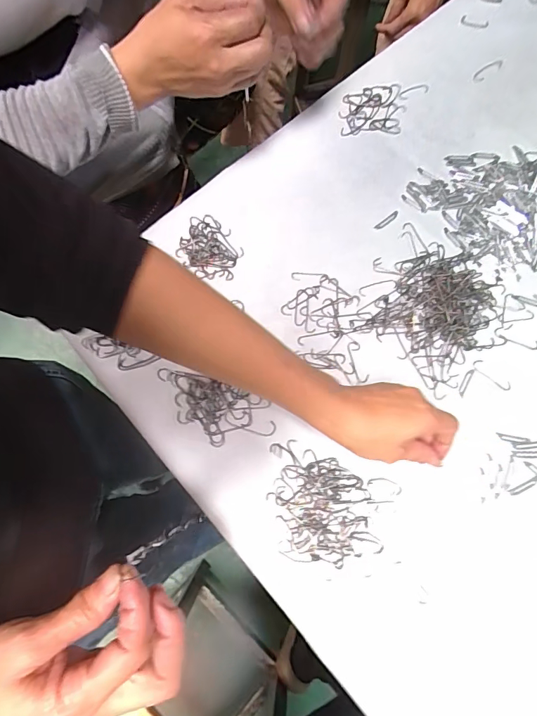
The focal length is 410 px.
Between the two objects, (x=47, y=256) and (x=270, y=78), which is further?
(x=270, y=78)

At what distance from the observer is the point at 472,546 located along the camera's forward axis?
0.381 m

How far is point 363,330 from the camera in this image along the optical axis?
0.435 m

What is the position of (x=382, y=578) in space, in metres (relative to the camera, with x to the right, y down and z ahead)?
(0.104, 0.201, 0.378)

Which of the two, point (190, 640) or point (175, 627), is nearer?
point (175, 627)

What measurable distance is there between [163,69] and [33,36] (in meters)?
0.150

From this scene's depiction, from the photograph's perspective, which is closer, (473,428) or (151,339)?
(151,339)

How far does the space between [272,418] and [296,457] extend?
45 mm

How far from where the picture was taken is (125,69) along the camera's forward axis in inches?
14.06

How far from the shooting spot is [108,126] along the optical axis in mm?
374

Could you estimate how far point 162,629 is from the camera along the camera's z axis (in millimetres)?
228

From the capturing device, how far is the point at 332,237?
46.0 cm

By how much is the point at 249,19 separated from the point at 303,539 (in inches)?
17.38

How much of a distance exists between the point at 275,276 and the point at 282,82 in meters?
0.723

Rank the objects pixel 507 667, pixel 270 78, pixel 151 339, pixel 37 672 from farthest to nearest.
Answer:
1. pixel 270 78
2. pixel 507 667
3. pixel 151 339
4. pixel 37 672

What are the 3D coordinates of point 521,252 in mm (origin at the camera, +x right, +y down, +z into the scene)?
(276, -115, 451)

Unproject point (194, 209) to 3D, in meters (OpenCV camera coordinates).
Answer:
(-0.083, -0.166, 0.464)

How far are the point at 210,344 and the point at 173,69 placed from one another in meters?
0.245

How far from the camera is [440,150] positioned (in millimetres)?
488

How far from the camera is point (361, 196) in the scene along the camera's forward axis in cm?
47.2

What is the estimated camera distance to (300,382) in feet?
0.992

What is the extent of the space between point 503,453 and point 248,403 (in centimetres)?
25.4

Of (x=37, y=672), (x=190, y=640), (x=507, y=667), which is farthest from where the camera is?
(x=190, y=640)
